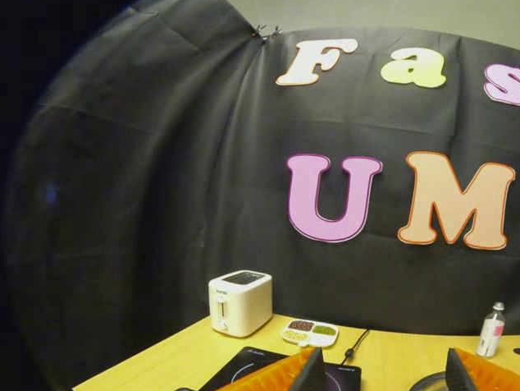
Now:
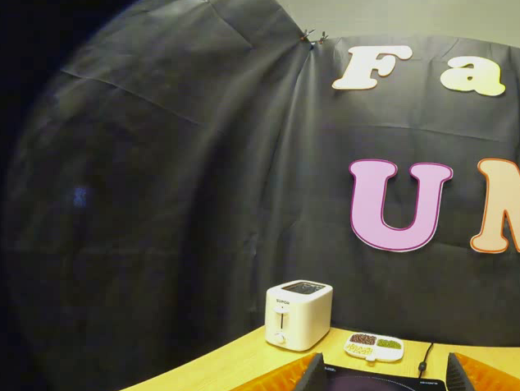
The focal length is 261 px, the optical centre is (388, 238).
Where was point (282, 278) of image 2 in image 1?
[227, 269]
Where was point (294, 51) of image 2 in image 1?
[244, 48]
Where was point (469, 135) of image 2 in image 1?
[403, 128]
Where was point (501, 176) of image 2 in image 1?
[430, 168]
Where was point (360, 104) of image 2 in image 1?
[300, 99]
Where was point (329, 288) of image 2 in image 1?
[267, 278]
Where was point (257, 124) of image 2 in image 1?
[205, 122]
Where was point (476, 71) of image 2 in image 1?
[419, 63]
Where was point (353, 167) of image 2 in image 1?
[290, 161]
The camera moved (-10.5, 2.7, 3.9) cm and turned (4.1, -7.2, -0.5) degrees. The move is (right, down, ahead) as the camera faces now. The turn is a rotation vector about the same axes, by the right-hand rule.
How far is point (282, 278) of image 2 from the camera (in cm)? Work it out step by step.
In image 1: (227, 269)
Lens distortion: too large to triangulate
Depth ≈ 79.8 cm
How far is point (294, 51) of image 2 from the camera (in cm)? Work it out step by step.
In image 1: (244, 48)
Lens distortion: too large to triangulate
Depth ≈ 77.6 cm
